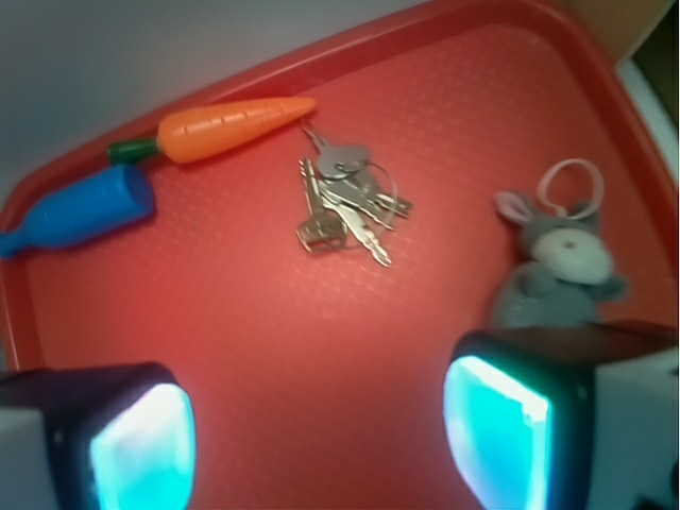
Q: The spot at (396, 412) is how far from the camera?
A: About 7 inches.
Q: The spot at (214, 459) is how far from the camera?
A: About 7 inches.
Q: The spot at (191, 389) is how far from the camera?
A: About 8 inches.
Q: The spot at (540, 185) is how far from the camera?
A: About 7 inches.
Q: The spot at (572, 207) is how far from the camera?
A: About 7 inches.
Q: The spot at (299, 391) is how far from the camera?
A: About 7 inches.
